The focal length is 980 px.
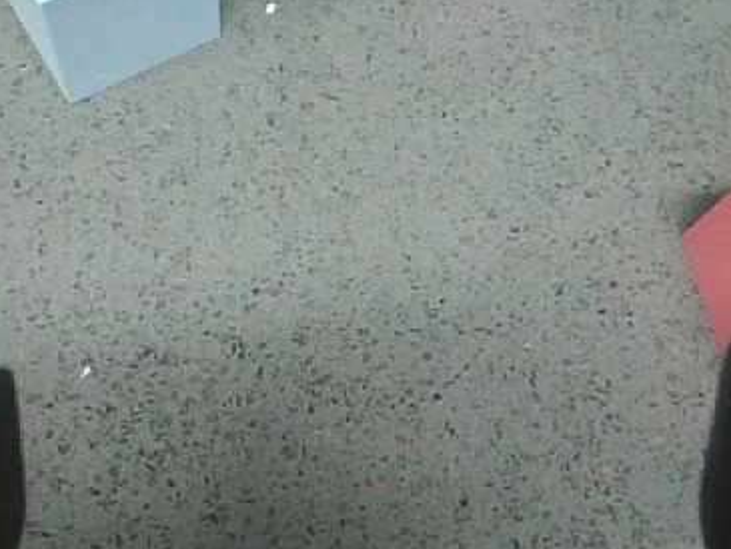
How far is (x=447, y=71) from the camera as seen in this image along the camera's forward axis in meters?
0.362

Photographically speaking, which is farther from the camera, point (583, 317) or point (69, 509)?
point (583, 317)

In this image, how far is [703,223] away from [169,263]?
0.589 feet

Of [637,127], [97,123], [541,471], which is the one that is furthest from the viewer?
[637,127]

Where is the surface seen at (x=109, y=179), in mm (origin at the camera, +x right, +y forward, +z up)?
(-87, 332, 32)

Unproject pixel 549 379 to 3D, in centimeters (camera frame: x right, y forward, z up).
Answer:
(6.1, 32.8, -3.4)

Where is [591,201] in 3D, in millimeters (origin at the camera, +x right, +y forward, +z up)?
(81, 352, 26)

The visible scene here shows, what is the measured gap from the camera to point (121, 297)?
31.9 centimetres

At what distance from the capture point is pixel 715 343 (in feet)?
1.109

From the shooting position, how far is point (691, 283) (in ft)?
1.133

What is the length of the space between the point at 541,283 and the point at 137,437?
143 mm

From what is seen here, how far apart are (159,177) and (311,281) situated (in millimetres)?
64

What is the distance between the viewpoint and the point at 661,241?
1.146ft

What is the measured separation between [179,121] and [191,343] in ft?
0.264

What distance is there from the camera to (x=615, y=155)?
35.9 centimetres

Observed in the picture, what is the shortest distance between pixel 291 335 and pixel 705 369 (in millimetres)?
140

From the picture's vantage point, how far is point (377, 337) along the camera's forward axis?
326 mm

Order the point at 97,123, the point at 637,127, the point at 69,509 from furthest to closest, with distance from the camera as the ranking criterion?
the point at 637,127 → the point at 97,123 → the point at 69,509

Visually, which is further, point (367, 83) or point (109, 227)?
point (367, 83)

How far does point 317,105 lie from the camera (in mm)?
351

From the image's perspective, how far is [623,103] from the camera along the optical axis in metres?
0.367

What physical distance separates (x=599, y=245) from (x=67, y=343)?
18.2 centimetres

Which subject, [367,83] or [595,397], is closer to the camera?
[595,397]
